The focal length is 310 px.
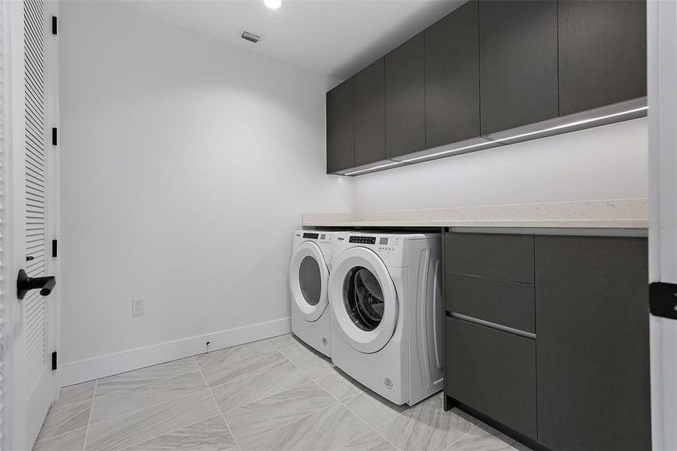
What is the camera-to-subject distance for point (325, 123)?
302cm

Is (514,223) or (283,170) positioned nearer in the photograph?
(514,223)

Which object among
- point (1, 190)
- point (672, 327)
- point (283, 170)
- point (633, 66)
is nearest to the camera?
point (672, 327)

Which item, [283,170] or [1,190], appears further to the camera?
[283,170]

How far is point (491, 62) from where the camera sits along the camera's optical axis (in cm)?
170

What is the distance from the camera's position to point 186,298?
2277mm

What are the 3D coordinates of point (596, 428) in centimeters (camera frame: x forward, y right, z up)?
(107, 89, -70)

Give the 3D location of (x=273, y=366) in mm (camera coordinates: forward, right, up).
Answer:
(2107, -444, -961)

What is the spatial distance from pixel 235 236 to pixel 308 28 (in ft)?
5.48

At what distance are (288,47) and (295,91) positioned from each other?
368 mm

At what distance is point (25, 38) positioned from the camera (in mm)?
1273

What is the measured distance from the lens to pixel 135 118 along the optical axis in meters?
2.10

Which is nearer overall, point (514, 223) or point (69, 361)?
point (514, 223)

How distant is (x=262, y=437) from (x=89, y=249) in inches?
61.6

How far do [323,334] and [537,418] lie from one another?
1.32 meters

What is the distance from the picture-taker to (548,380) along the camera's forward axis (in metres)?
1.19

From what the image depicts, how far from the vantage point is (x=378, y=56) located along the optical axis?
106 inches

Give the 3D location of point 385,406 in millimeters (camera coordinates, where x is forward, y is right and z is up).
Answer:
(1632, 248, -955)

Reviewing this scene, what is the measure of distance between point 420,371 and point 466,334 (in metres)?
0.35

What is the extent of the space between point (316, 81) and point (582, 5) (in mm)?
2084

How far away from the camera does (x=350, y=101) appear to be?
2736mm

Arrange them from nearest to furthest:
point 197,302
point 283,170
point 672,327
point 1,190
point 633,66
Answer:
point 672,327, point 1,190, point 633,66, point 197,302, point 283,170

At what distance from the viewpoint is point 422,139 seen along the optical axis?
2.13 m
